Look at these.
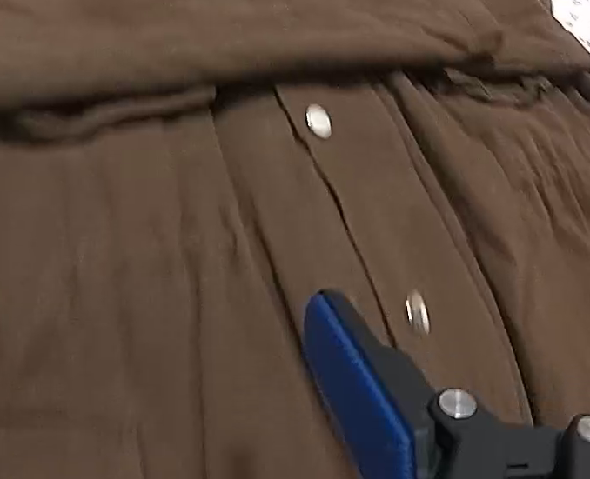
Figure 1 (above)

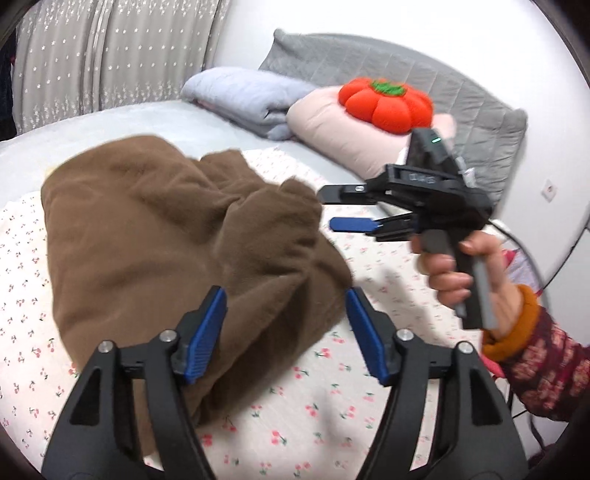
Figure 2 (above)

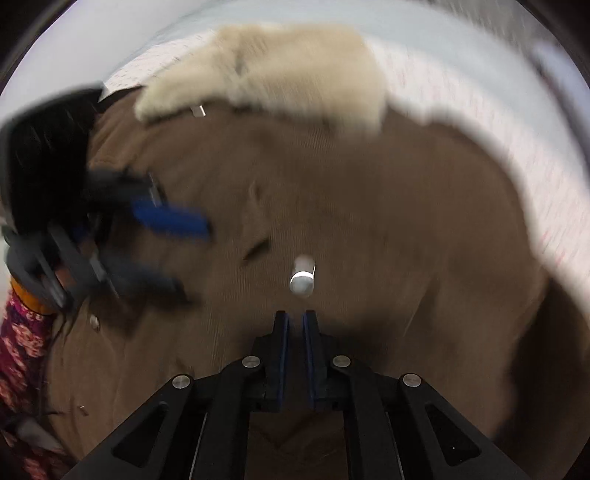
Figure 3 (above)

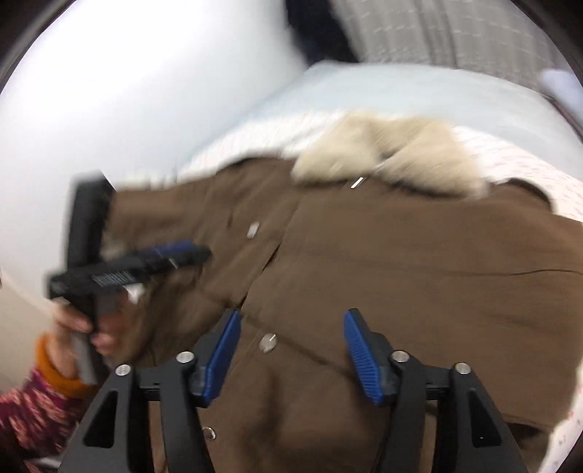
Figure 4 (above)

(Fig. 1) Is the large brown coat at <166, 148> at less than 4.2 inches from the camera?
No.
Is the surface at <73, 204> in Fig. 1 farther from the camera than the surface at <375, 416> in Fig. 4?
Yes.
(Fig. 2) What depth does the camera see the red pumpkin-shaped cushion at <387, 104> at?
24.3 inches.
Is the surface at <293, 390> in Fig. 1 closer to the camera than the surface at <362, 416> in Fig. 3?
No.
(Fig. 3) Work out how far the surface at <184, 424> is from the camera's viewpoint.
1.9 inches.
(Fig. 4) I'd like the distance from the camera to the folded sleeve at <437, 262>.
6.8 inches.
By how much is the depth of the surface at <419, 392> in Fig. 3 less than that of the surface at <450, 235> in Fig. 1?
7.3 inches.
